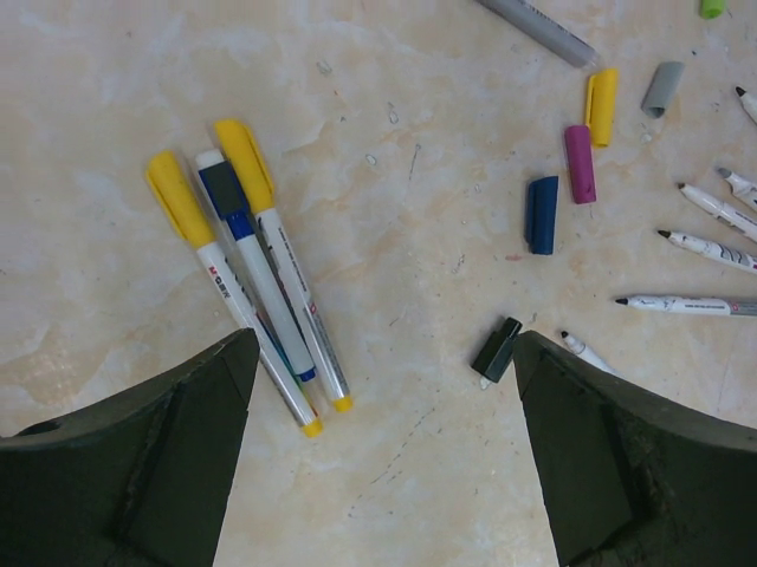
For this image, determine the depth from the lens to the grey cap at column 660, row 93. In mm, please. 260
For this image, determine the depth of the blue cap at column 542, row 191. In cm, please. 24.1
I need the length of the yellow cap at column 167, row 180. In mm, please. 41
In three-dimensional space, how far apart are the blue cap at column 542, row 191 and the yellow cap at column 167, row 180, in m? 0.180
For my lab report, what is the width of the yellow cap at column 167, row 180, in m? 0.015
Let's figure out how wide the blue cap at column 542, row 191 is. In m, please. 0.015
